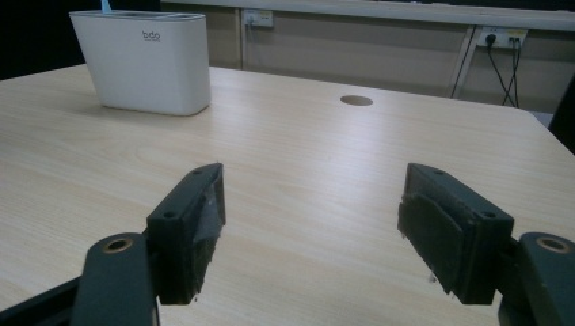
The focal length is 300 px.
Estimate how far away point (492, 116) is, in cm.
42.3
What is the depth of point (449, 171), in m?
0.29
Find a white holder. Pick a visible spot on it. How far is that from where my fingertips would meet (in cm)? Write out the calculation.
Where the fingertips would meet: pixel (310, 180), depth ≈ 11.2 cm
White holder: pixel (140, 61), depth ≈ 34.2 cm
Ahead = object depth - fingertip depth = 34.2 - 11.2 = 23.0 cm
Right of the fingertips ≈ -18.0 cm
Down from the fingertips ≈ -12.4 cm
Total distance = sqrt(ahead^2 + right^2 + down^2) = sqrt(23.0^2 + (-18.0)^2 + (-12.4)^2) = 31.7 cm
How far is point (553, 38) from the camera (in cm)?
122.6
